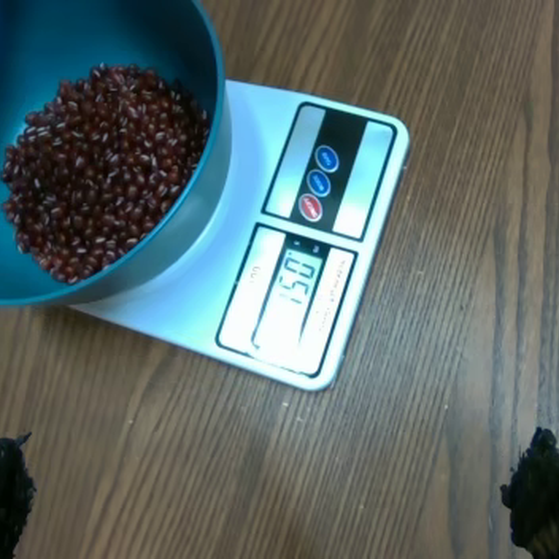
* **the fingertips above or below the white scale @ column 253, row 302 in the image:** below
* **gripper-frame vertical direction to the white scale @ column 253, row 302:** down
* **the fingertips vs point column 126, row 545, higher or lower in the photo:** higher
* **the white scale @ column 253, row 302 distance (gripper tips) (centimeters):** 17
